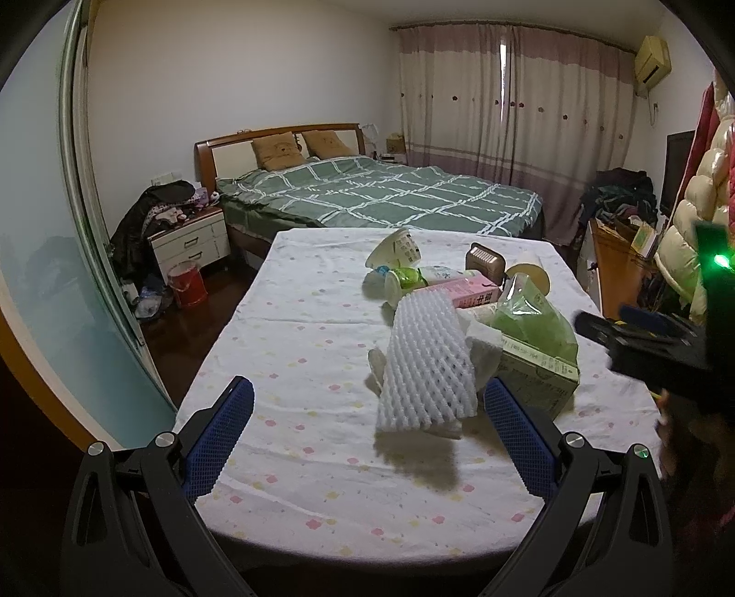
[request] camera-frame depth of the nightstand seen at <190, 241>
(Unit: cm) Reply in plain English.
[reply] It's roughly 168.2cm from the lens.
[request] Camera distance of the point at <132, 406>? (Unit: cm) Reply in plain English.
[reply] It's 61.9cm away.
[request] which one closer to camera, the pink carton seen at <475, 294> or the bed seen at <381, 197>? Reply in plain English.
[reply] That would be the pink carton.
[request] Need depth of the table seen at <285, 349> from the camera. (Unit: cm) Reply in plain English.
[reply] Roughly 34.0cm.
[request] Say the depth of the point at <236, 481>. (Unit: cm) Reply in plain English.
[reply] Depth: 19.7cm.
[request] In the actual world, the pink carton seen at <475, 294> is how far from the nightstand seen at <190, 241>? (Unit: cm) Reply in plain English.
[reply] It's about 195.0cm.
